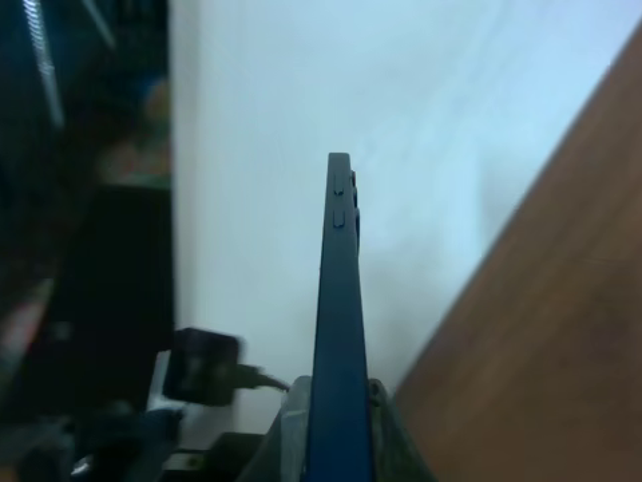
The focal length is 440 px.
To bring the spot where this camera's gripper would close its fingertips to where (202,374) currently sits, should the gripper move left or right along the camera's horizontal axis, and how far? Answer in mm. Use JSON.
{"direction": "left", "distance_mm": 77}

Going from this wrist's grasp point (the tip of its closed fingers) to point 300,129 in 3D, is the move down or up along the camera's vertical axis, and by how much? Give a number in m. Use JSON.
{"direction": "up", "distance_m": 0.143}

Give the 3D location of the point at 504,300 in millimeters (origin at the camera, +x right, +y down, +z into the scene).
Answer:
(224, 72, 513)

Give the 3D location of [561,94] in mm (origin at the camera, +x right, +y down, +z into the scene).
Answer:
(236, -144, 408)

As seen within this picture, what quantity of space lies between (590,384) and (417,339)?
33.8cm

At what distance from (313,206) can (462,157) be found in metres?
0.171

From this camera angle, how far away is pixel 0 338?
92.57 inches

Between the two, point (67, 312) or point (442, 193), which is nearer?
point (442, 193)

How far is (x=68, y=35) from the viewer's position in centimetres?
235.9

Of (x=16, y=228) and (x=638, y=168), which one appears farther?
(x=16, y=228)

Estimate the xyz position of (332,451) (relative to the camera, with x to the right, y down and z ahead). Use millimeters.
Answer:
(2, 31, 65)

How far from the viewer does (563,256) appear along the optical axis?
42.6 cm

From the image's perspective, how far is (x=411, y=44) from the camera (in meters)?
0.369

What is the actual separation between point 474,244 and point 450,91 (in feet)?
0.726

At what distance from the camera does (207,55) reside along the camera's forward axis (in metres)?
0.370

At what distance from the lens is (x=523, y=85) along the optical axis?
1.309ft

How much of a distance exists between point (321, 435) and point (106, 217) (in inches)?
58.14

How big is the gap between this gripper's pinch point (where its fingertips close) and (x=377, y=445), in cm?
3.2

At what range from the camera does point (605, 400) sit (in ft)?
1.178

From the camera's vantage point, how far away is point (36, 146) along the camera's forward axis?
7.907 feet

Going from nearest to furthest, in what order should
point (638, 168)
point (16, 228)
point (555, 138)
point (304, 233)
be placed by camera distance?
1. point (638, 168)
2. point (555, 138)
3. point (304, 233)
4. point (16, 228)

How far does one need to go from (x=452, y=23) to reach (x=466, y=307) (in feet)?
1.239

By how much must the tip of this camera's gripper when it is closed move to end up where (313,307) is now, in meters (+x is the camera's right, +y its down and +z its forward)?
(-0.015, 0.060, 0.530)

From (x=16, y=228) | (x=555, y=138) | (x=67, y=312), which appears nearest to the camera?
(x=555, y=138)

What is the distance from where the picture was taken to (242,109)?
0.405 metres

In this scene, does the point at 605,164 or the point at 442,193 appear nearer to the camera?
the point at 605,164

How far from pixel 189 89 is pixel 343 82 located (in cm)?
13.7
